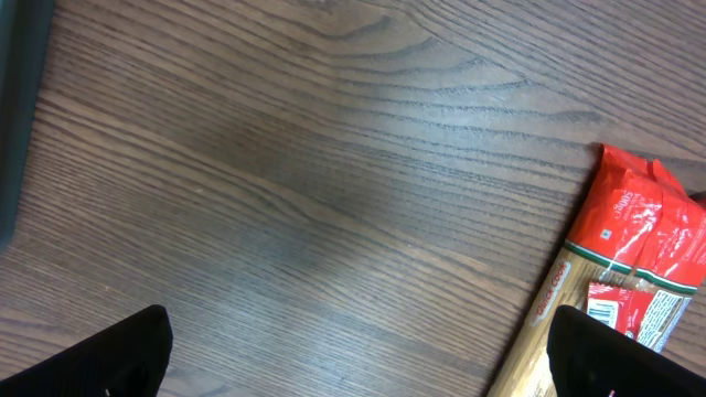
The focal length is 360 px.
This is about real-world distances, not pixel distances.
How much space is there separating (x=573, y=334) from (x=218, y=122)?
0.710 feet

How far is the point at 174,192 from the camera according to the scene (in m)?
0.24

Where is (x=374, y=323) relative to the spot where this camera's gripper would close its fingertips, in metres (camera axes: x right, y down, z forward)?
(0.015, 0.056, 0.164)

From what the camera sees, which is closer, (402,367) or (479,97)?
(479,97)

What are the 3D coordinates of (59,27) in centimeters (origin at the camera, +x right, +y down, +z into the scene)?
(-17.9, -10.5, 21.5)

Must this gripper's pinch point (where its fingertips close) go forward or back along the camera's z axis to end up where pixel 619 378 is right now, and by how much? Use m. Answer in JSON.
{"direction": "back", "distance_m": 0.030}

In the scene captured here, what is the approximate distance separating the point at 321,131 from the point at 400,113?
0.170 ft

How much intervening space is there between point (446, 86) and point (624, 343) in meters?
0.18

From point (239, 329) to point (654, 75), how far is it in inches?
12.71

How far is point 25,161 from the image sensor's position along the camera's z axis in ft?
0.77

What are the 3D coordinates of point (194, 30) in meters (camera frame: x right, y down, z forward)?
(-0.097, -0.103, 0.216)

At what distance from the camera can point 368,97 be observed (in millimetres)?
224

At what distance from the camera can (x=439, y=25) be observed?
0.21 metres

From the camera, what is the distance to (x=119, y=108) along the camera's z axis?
0.23 metres

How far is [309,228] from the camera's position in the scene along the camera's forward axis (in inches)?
9.59

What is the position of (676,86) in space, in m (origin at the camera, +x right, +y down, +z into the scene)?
(0.202, -0.071, 0.222)

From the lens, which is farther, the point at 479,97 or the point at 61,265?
the point at 61,265

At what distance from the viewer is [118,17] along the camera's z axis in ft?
0.70

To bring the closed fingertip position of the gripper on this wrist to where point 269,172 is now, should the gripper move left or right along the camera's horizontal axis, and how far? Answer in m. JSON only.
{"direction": "left", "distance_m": 0.055}

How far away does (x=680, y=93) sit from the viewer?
22.3 centimetres

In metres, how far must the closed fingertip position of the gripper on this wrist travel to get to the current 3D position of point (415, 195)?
0.15

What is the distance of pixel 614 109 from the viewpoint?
0.23 m

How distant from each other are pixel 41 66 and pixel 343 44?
18.7 centimetres

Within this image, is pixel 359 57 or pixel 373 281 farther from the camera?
pixel 373 281

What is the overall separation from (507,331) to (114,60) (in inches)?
12.65
